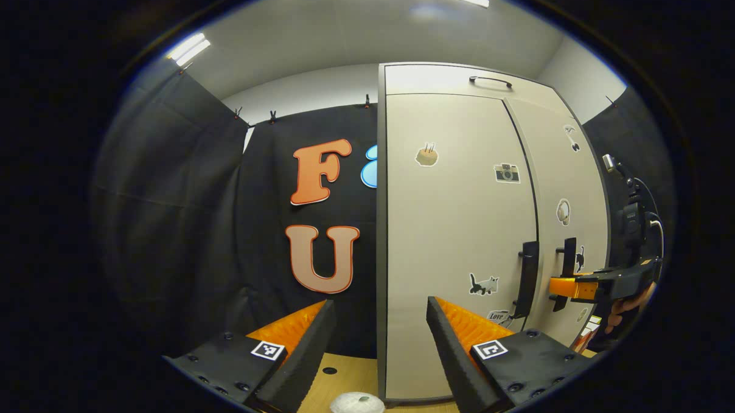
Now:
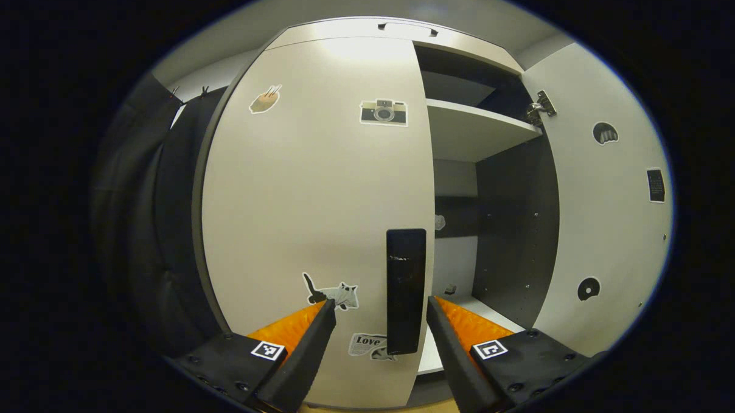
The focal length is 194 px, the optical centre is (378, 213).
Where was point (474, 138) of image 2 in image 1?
hidden
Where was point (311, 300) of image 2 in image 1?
[472, 290]
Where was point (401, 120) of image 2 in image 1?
[516, 178]
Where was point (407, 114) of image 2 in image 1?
[519, 174]
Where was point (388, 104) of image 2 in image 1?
[508, 167]
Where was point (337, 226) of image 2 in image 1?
[491, 243]
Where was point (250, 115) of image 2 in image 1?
[419, 167]
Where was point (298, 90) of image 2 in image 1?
[450, 151]
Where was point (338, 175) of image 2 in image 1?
[490, 214]
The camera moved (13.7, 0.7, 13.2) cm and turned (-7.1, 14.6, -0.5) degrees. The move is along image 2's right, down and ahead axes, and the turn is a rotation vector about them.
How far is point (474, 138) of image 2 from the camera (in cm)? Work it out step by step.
Match in image 1: hidden, so can't triangulate
Depth by eye ≈ 32.4 cm
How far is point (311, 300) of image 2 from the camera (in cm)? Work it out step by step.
Match in image 1: (472, 290)
Lens distortion: too large to triangulate
Depth by eye ≈ 16.4 cm
